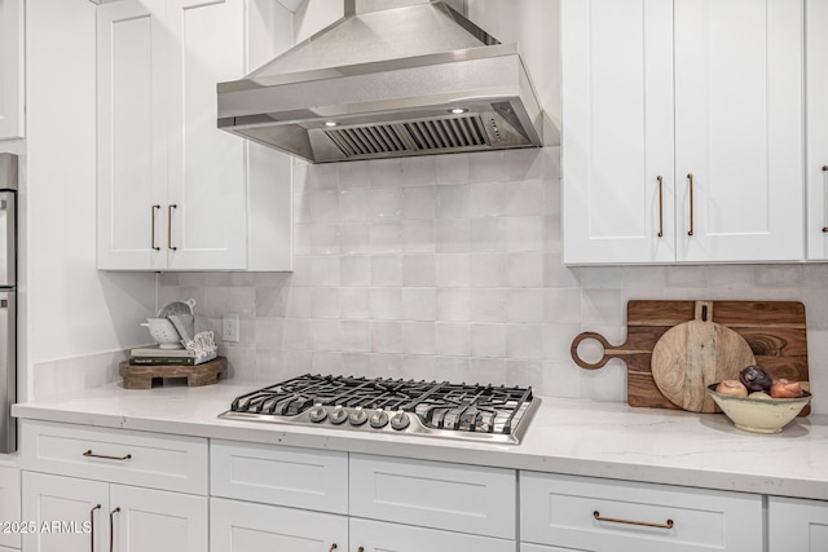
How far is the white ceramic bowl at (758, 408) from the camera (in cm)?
150.8
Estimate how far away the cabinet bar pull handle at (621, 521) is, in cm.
131.2
